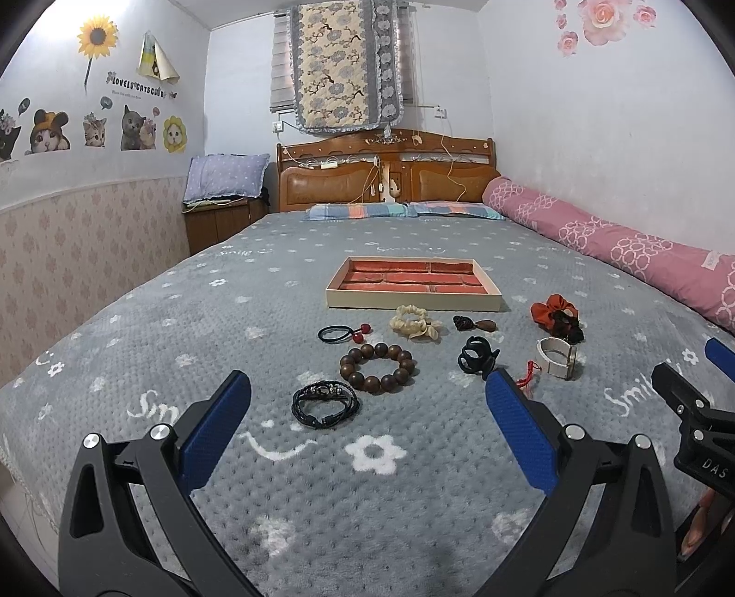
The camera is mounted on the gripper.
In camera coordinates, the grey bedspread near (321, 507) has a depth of 17.7 centimetres.
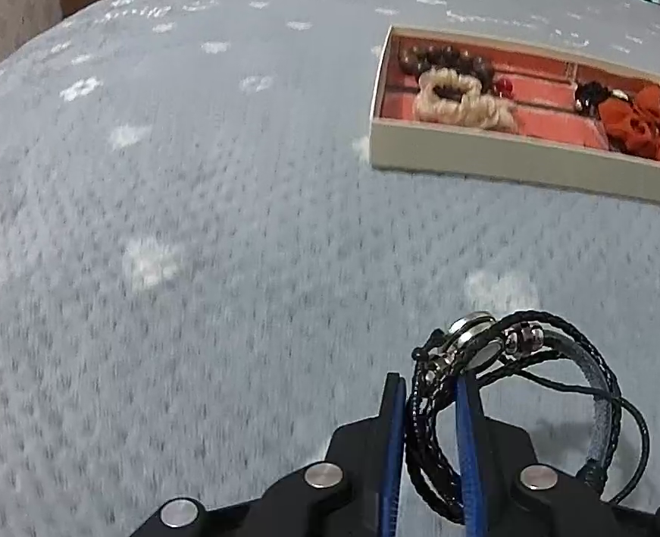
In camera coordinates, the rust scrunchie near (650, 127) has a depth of 32.3 centimetres.
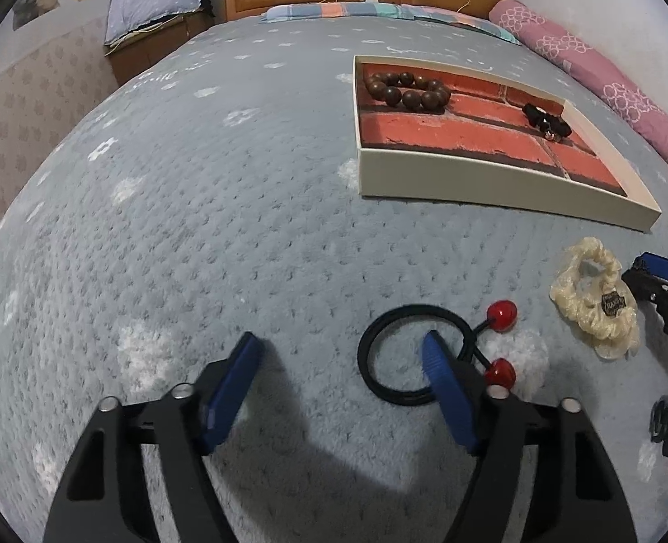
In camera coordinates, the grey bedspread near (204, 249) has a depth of 14.9 centimetres.
